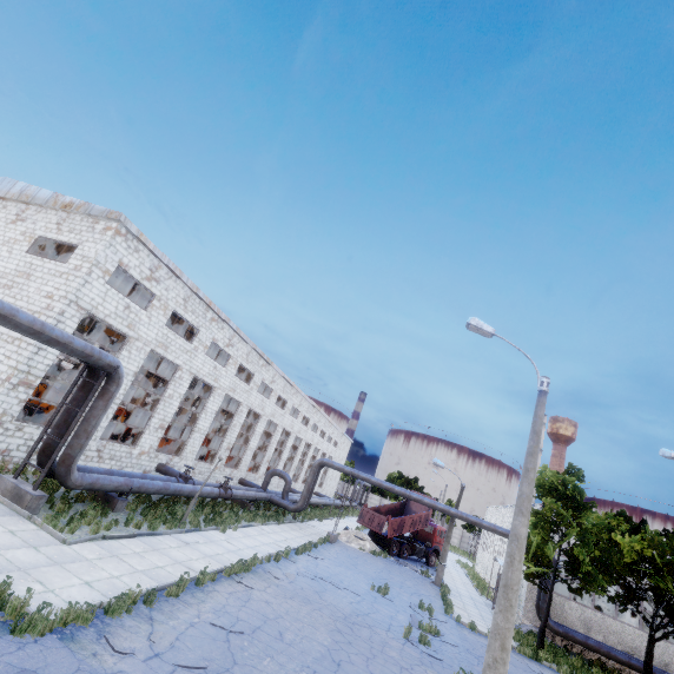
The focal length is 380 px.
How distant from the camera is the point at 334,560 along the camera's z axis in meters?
23.0

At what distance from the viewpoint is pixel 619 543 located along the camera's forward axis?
20890mm

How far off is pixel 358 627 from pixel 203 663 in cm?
780

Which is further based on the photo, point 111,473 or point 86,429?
point 111,473

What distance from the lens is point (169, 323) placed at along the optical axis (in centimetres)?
3117

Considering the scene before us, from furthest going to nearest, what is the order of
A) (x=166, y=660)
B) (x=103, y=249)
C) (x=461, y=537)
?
(x=461, y=537) → (x=103, y=249) → (x=166, y=660)

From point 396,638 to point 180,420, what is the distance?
44.8m

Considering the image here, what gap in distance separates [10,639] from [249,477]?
3065cm

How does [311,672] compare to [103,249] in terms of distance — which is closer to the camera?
[311,672]

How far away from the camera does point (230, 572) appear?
13.6 meters

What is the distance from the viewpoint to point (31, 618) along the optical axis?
22.6ft

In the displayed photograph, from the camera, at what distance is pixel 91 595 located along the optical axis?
351 inches

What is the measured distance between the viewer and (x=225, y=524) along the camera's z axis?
19.0 meters

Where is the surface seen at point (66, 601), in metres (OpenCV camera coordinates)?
(-5.90, 5.76, 8.30)

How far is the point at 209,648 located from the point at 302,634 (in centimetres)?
369

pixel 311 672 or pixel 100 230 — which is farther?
pixel 100 230

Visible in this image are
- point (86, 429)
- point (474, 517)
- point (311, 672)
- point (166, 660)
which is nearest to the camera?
point (166, 660)

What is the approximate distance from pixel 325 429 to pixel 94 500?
4146cm

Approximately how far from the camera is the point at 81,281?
16.0 metres

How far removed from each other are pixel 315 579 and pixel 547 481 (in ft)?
49.2

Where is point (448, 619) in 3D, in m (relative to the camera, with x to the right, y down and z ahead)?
(5.77, 14.70, 20.30)

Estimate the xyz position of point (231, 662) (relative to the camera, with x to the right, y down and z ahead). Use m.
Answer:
(-2.37, 7.26, 8.61)

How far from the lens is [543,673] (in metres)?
17.6
